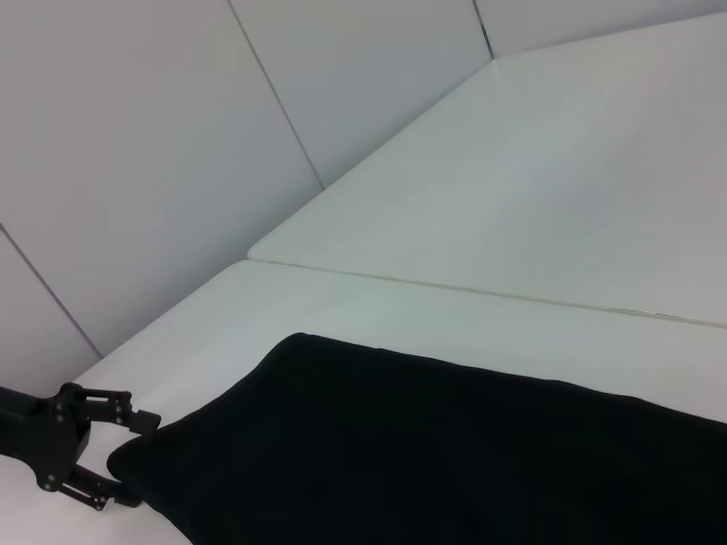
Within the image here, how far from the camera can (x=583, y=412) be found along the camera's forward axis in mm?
415

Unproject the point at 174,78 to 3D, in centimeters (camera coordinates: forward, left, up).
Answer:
(89.6, 25.3, 25.3)

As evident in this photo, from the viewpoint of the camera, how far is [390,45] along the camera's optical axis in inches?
42.71

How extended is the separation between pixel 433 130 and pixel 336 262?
35.0 centimetres

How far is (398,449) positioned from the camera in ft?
1.507

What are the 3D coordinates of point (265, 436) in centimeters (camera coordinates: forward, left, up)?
(53.3, 8.1, -12.5)

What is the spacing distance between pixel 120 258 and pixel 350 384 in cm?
47.8

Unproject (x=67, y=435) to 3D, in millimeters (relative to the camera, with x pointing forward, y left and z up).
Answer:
(514, 224, -119)

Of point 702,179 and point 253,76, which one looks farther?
point 253,76

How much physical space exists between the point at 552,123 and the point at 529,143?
0.051 meters

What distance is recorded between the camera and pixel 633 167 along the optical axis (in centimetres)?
65.6

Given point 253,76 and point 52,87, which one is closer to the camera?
point 52,87

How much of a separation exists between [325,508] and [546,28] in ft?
2.889

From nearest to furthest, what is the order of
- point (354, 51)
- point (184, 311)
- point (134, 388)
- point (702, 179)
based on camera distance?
point (702, 179), point (134, 388), point (184, 311), point (354, 51)

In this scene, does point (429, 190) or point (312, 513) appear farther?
point (429, 190)

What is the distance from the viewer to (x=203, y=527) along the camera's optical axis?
0.478 m

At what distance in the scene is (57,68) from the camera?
81.2cm

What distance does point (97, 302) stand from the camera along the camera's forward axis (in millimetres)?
887

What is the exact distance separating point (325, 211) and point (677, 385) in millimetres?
597

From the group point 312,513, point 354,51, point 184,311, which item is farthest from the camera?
point 354,51

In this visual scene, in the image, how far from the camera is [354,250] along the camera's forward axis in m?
0.775

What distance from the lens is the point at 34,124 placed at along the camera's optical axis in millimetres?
809

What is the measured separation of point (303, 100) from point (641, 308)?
67.0 centimetres
